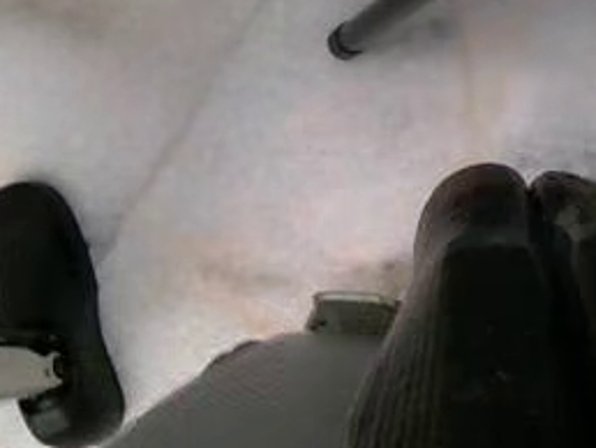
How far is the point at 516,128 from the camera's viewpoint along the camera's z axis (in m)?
0.629

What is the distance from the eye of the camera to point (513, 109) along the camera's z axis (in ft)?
2.061

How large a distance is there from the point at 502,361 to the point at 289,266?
60.6cm

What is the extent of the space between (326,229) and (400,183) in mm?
61

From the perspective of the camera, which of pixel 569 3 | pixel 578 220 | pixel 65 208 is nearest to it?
pixel 578 220

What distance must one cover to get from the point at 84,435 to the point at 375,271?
22.6 cm

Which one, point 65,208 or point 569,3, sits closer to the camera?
point 569,3

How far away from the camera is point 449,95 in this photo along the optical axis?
0.636 m

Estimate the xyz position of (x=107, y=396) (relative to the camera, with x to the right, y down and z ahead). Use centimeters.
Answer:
(-12.8, 11.7, 67.8)

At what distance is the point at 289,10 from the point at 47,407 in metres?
0.314

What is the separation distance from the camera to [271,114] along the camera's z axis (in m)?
0.665

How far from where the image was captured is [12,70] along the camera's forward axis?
710mm

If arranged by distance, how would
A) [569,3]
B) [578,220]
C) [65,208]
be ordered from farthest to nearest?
[65,208] → [569,3] → [578,220]

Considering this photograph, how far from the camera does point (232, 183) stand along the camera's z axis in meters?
0.674

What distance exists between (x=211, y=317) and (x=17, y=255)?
0.452 feet

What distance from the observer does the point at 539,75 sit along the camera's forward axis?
62.3cm

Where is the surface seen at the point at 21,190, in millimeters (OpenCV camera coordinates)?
(-193, -25, 695)

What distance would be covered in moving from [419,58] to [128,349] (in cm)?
29.4

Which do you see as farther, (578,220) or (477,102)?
(477,102)

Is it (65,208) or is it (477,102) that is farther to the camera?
(65,208)

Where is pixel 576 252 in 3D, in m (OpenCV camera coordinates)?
(0.022, 0.002, 0.073)

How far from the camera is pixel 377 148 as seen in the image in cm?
64.9

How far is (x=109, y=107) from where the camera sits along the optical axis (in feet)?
2.273
